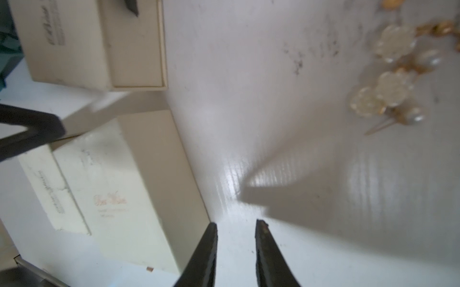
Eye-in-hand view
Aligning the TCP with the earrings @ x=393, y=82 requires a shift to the right.
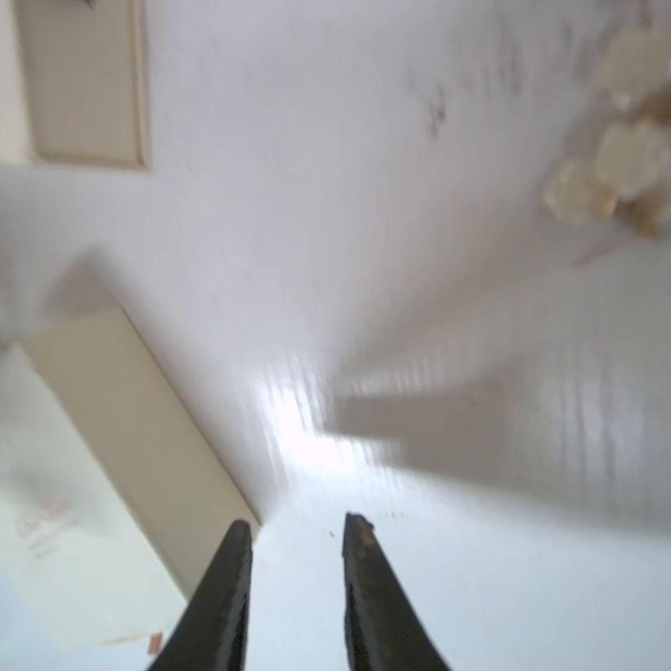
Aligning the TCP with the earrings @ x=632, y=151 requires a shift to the right.
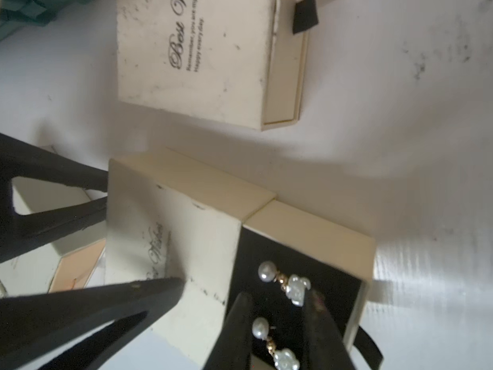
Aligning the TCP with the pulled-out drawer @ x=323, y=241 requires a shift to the right.
